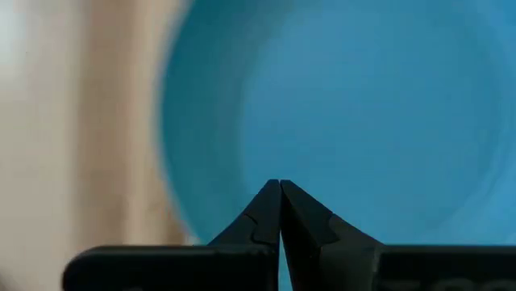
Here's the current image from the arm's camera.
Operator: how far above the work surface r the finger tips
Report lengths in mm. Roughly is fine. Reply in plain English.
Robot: I'd estimate 71 mm.
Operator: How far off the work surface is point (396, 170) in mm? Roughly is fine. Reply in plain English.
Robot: Its height is 0 mm.
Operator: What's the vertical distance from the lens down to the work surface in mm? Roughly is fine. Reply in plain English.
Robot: It's 180 mm up.
